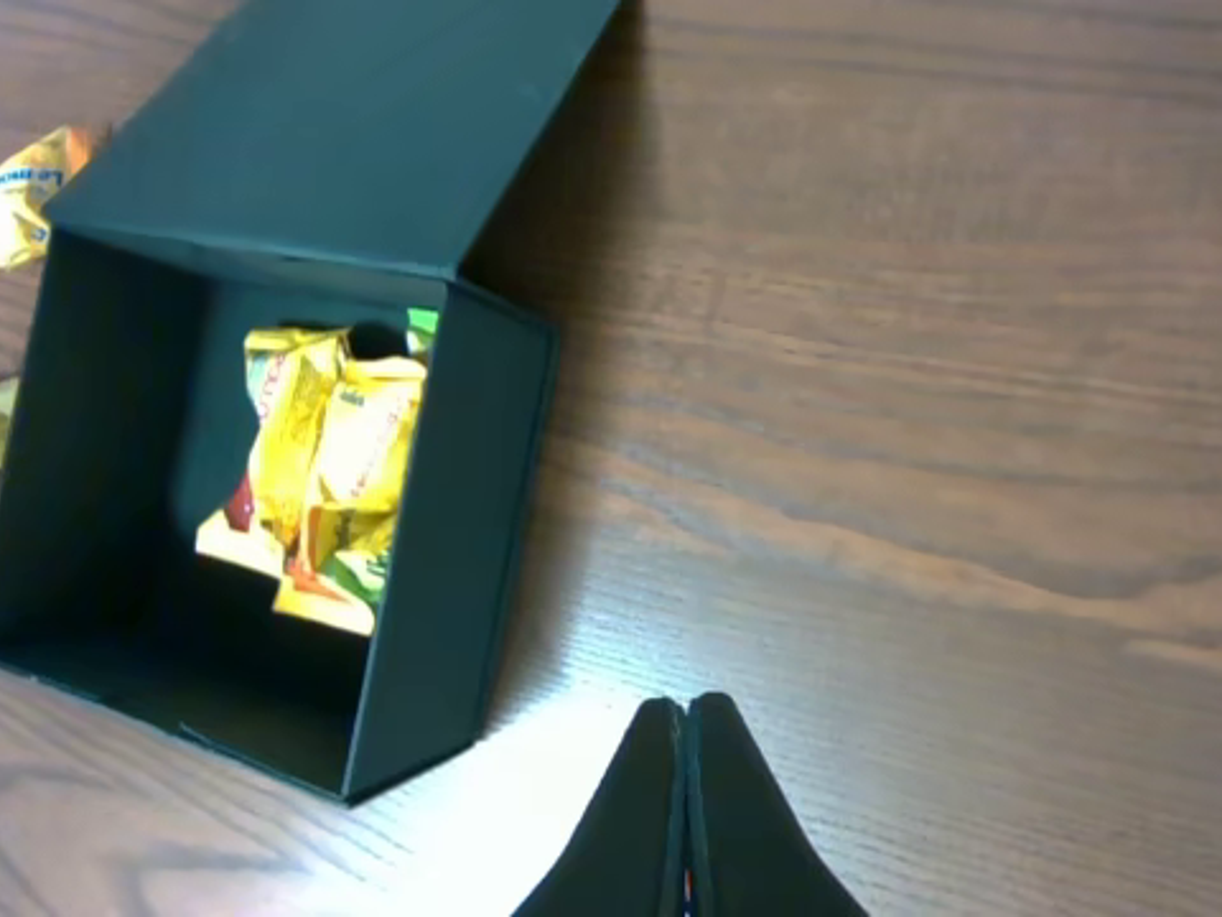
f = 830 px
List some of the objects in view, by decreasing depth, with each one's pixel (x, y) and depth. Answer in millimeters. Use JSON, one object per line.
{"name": "yellow snack packet", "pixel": [291, 375], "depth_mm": 353}
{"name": "yellow snack packet", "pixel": [362, 452], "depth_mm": 329}

